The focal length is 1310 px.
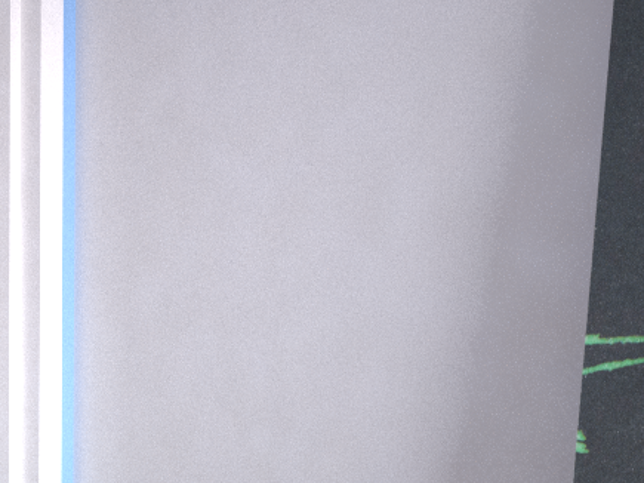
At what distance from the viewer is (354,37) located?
218cm

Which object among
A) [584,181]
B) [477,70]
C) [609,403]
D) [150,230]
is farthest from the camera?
[150,230]

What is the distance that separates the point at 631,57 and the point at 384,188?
1.69 ft

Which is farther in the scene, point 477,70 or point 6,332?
point 6,332

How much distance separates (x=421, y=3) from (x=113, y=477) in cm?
112

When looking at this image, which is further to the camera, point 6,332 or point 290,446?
point 6,332

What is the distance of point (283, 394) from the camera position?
2261 millimetres

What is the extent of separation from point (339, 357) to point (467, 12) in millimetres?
577

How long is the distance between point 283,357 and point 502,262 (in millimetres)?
474

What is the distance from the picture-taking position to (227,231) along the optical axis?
2.37 metres

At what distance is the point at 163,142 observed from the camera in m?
2.50

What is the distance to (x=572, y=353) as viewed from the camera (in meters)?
1.88

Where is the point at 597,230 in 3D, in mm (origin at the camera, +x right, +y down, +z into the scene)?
(345, -11, 1718)

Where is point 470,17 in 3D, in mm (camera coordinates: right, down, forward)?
(215, -329, 2026)

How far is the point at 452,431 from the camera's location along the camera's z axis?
201 cm

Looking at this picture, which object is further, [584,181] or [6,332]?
[6,332]

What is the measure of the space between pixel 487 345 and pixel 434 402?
0.43 ft

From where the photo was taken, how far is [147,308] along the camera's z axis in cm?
252

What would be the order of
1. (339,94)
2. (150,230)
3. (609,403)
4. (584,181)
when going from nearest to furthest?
(609,403)
(584,181)
(339,94)
(150,230)

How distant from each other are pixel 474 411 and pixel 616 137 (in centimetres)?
49

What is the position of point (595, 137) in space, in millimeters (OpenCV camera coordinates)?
(371, -139, 1872)

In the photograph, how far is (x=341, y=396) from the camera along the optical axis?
217cm

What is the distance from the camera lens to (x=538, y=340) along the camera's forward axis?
1916 millimetres
